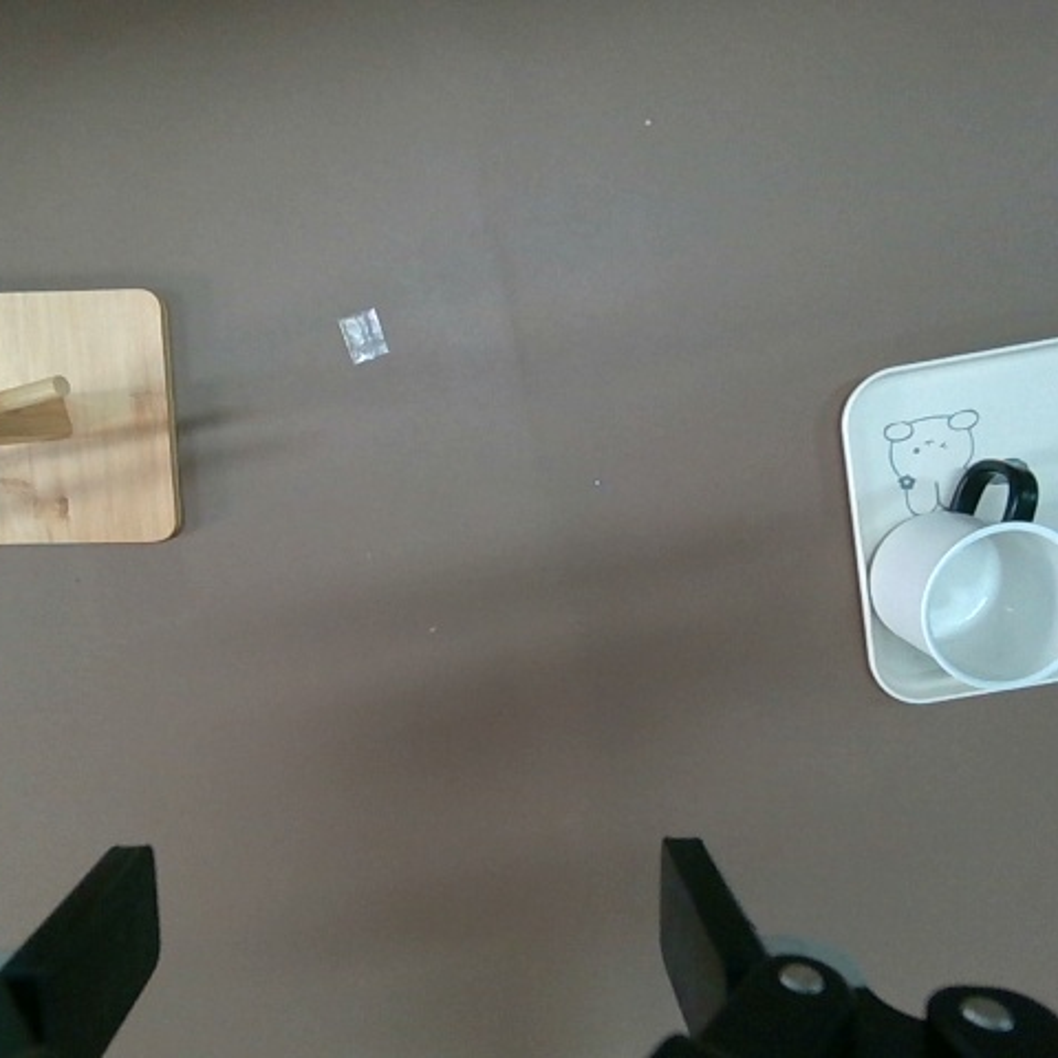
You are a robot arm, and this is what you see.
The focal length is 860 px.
[request] Taking x to grow rightward, would the offset dx = x_centre - x_object for the cup be positive or negative?
(1) negative
(2) positive
[reply] 1
[request] Ignoring the half of the frame that the cup is in, which half remains to look at, left or right?
(1) right
(2) left
[reply] 2
